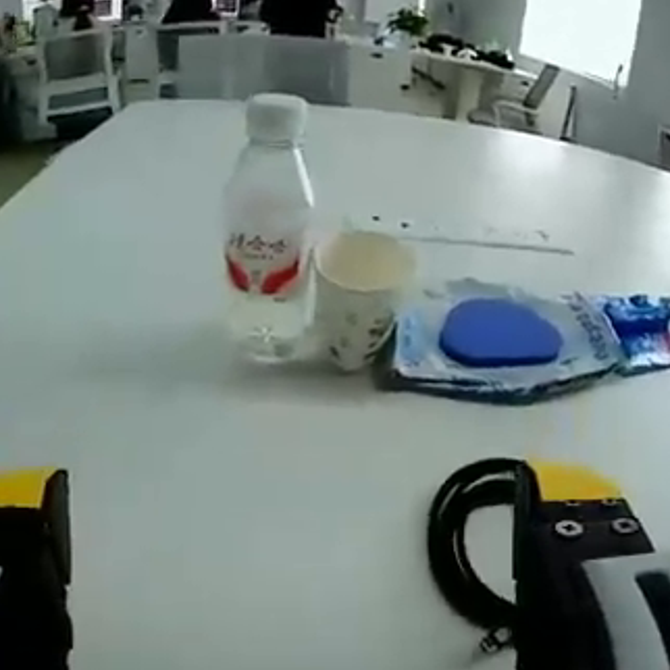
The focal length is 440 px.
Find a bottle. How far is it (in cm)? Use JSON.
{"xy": [267, 198], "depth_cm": 23.2}
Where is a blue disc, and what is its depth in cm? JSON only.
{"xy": [483, 333], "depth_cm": 32.0}
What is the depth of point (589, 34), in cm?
258.0
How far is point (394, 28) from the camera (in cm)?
319.3
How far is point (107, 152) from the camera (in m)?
0.639
